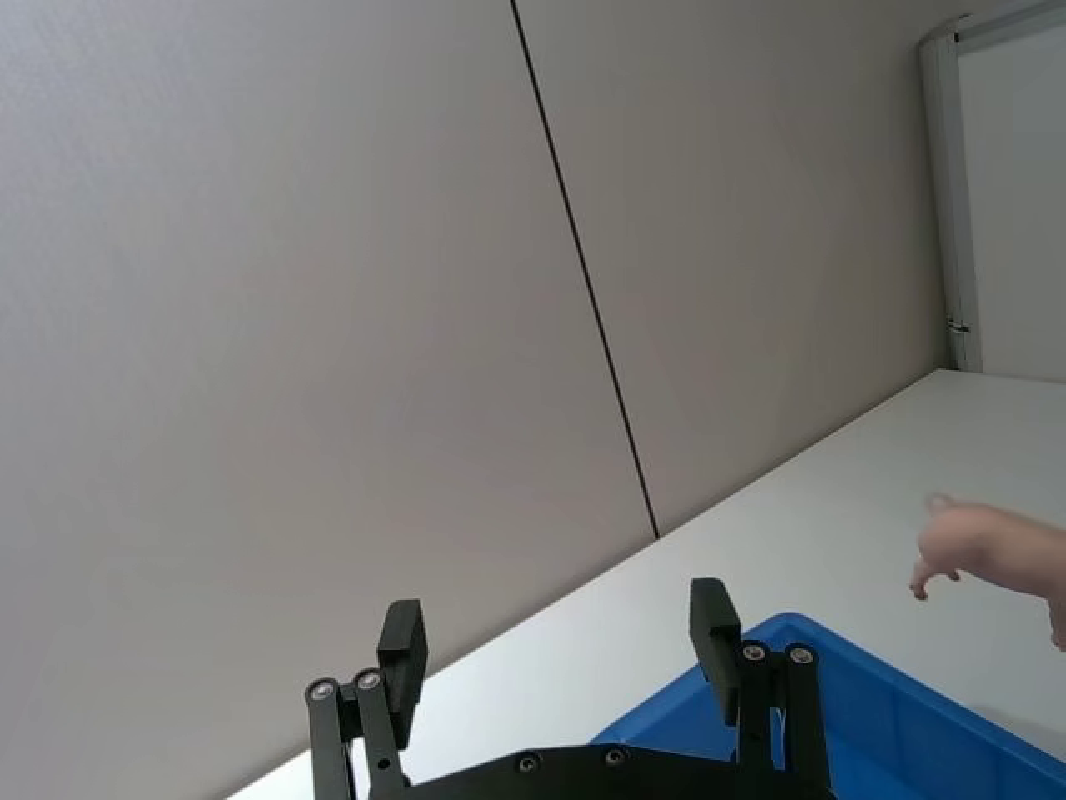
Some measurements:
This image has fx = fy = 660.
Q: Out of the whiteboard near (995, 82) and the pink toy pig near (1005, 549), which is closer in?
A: That would be the pink toy pig.
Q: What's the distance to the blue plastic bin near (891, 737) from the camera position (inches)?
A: 12.7 inches from the camera.
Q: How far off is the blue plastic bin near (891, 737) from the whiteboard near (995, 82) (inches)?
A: Somewhere around 23.7 inches.
